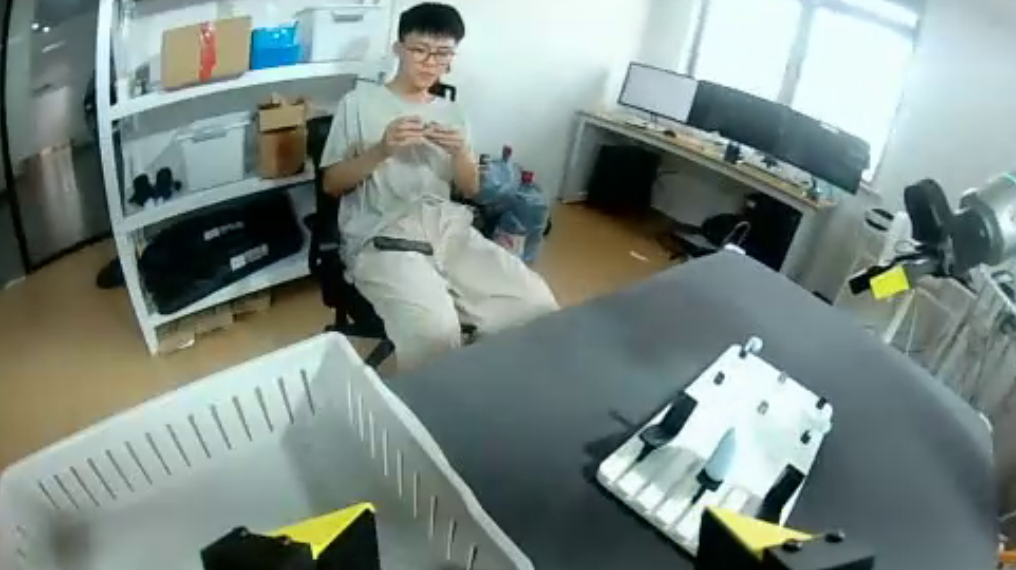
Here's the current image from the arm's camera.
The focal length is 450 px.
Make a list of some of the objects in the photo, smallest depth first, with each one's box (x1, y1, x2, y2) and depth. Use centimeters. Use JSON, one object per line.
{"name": "black plastic part", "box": [756, 464, 805, 524], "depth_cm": 30.5}
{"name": "black plastic part", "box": [636, 393, 697, 462], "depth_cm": 37.6}
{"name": "white plastic tray", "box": [598, 338, 832, 553], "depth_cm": 42.2}
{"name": "blue box", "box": [249, 23, 300, 70], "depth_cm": 107.8}
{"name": "black office chair", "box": [306, 116, 395, 369], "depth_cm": 112.1}
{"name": "white metal shelf", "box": [112, 59, 380, 118], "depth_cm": 113.4}
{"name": "white storage bin", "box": [177, 112, 253, 192], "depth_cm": 115.8}
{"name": "white metal shelf", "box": [120, 171, 315, 232], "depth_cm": 117.9}
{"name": "cardboard box", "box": [258, 95, 308, 177], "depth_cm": 121.9}
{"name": "white storage bin", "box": [298, 4, 389, 61], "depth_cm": 122.8}
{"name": "black bag", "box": [137, 192, 304, 315], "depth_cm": 136.3}
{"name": "white metal shelf", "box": [148, 241, 308, 327], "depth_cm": 165.3}
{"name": "computer monitor", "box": [773, 110, 870, 194], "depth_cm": 188.1}
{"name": "computer monitor", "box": [689, 80, 786, 152], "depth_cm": 218.3}
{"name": "computer monitor", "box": [619, 63, 697, 122], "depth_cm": 241.5}
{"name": "wooden desk", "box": [560, 112, 836, 283], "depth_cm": 277.3}

